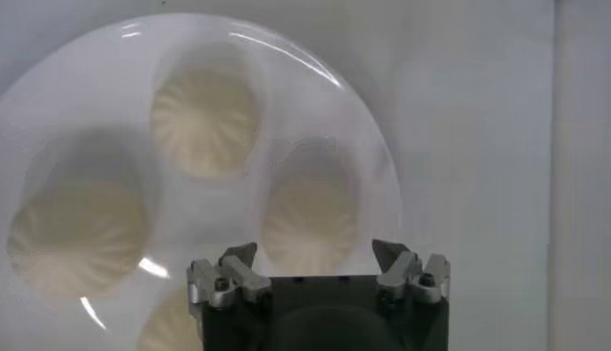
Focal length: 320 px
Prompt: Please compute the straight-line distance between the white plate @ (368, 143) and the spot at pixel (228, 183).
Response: about 4.8 inches

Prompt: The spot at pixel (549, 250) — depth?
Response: about 13.0 inches

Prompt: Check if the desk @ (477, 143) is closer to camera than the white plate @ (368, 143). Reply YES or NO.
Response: NO

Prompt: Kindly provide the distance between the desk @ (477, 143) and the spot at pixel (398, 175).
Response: about 3.7 inches

